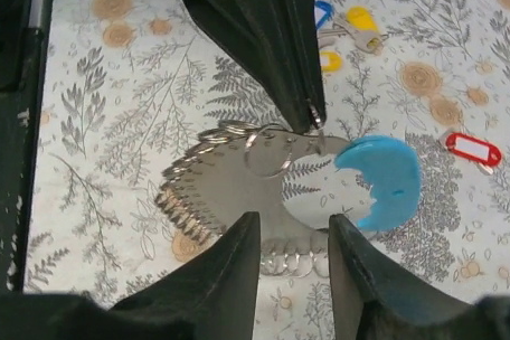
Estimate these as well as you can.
Which of the yellow-tagged key located at (x=360, y=18) or the red-tagged key located at (x=462, y=144) survives longer if the picture is cropped downward from its top? the red-tagged key
If this photo were rotated 180 degrees, which side would the yellow-tagged key located at (x=360, y=18) be on, left or right? left
Using top-left origin pixel coordinates, which of the red-tagged key located at (x=462, y=144) or the yellow-tagged key located at (x=360, y=18) has the maximum vertical coordinate? the red-tagged key
If the robot grabbed the red-tagged key located at (x=462, y=144) when it meant to grab the yellow-tagged key located at (x=360, y=18), did it err to the right or left? right
If this image were split down the middle into two tiles, which tile would lack the red-tagged key located at (x=462, y=144), left or right? left
